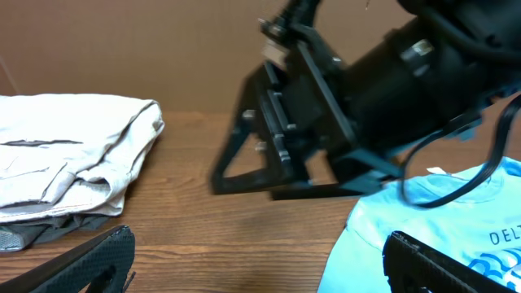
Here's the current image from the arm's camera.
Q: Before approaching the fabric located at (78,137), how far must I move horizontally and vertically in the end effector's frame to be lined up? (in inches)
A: 9.6in to the left, then 2.8in down
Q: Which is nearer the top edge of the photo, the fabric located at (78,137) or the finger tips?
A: the fabric located at (78,137)
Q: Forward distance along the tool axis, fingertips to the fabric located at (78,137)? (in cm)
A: 25.0cm
